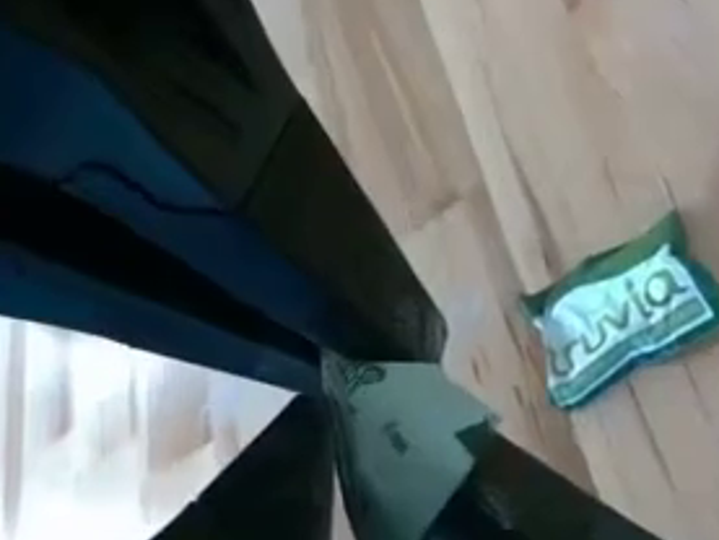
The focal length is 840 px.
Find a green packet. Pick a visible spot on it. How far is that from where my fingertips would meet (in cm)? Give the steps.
Where the fingertips would meet: at (384, 446), depth ≈ 11.0 cm
Green packet: at (639, 302), depth ≈ 20.4 cm
Forward = object depth − fingertip depth = 20.4 − 11.0 = 9.4 cm
Right of the fingertips ≈ 7.1 cm
Down from the fingertips ≈ -1.8 cm
Distance = √(forward² + right² + down²) = √(9.4² + 7.1² + (-1.8)²) = 11.9 cm
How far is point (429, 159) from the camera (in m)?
0.281
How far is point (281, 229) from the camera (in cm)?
9.6
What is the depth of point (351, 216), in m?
0.107
